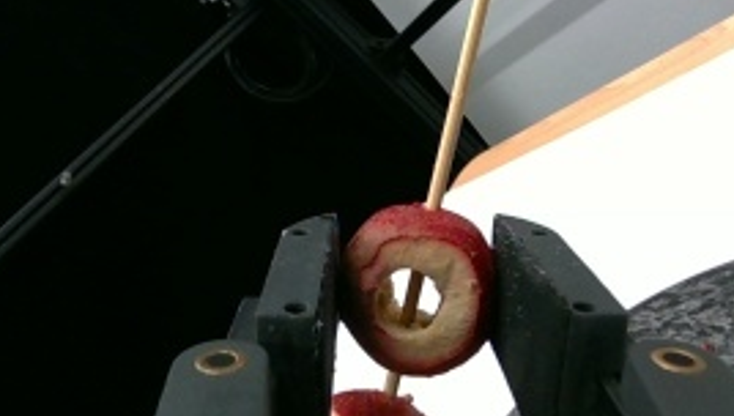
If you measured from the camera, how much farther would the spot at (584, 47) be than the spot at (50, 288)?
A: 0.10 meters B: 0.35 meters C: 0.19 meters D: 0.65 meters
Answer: B: 0.35 meters
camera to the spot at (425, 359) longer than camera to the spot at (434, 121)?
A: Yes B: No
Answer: B: No
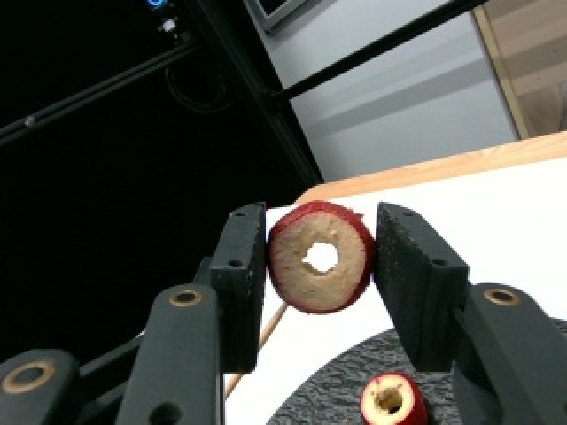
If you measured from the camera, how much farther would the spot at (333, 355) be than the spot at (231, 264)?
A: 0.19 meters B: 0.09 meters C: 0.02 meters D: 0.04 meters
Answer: A: 0.19 meters
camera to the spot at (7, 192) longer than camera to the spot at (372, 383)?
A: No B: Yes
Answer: B: Yes
